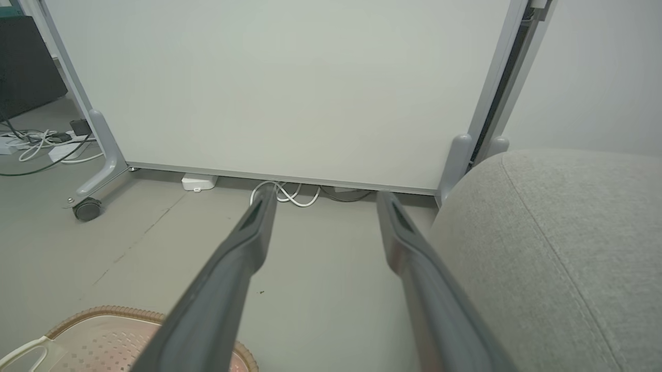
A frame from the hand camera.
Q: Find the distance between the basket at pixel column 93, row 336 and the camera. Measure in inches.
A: Maybe 12.9 inches.
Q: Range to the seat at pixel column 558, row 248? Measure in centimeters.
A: Close to 18.5 centimeters.
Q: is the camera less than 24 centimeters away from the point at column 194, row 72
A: nope
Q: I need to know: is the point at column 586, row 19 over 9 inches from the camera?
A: yep
